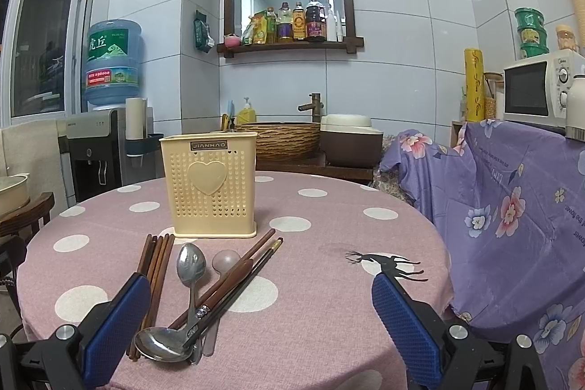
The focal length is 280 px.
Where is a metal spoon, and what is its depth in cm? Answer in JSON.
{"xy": [161, 344], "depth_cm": 18.3}
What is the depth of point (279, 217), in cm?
50.2
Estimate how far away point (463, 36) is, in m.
0.99
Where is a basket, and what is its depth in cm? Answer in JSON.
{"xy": [211, 196], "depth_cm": 40.1}
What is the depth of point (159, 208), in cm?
55.7
